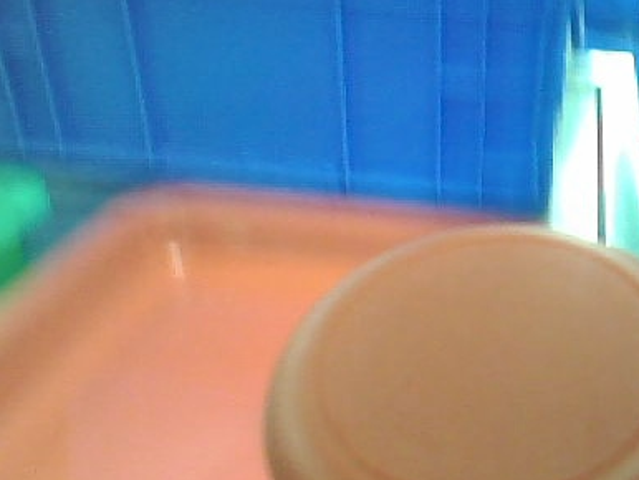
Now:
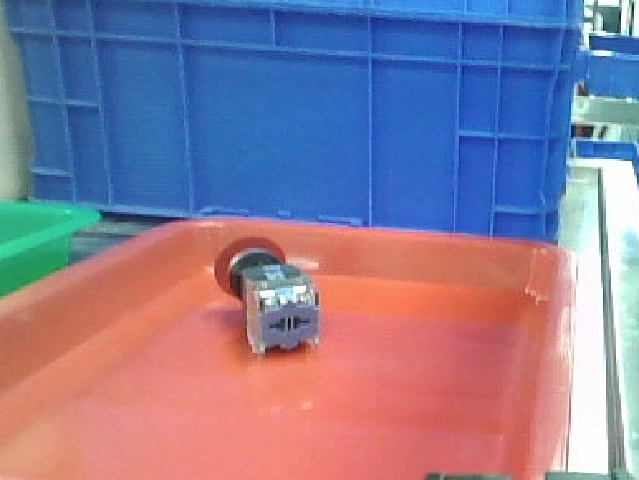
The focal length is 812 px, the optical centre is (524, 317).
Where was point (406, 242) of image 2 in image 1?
[385, 226]
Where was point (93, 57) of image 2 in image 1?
[27, 4]
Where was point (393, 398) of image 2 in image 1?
hidden
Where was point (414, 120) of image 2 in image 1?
[391, 70]
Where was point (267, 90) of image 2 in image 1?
[224, 35]
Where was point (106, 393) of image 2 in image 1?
[61, 455]
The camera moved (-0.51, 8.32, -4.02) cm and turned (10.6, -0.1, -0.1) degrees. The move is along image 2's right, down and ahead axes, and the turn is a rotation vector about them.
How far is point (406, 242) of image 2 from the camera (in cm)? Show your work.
In image 1: (385, 226)
Lens distortion: small
Without the rotation = (385, 226) rotated by (-10.6, 0.1, 0.1) degrees = (387, 376)
Shift in y = 376 - 242 = 134 px
Pixels from centre = 376 - 317 = 59 px
Depth = (focal length · move down - pixels from centre · move ahead) / shift = (812 · 8.32 - 59 · (-4.02)) / 134 = (6755.84 - (-237.18)) / 134 = 6993.02 / 134 = 52.2 cm
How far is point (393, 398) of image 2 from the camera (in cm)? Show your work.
In image 1: hidden, so can't triangulate
Depth ≈ 36.9 cm
